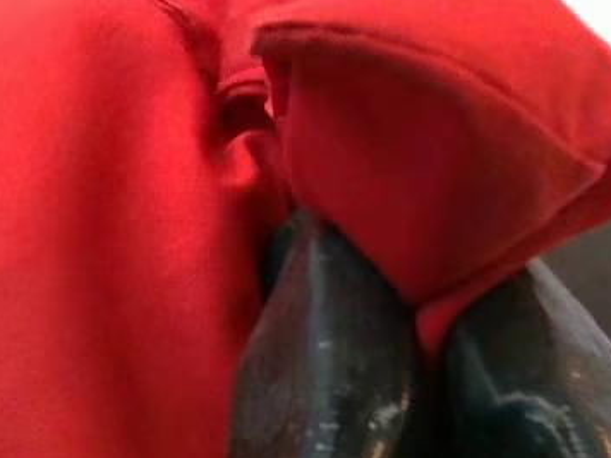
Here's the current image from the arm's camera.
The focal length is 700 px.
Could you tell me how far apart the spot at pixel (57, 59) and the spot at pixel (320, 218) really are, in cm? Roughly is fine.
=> About 5 cm.
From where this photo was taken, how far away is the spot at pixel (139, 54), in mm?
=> About 101 mm.
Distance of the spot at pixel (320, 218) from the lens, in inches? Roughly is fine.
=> About 3 in from the camera.
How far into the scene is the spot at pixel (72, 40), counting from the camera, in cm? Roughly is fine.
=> It's 10 cm away.
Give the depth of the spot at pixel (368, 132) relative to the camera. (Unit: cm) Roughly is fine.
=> I'd say 6 cm.
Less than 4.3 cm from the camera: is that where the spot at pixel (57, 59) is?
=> no
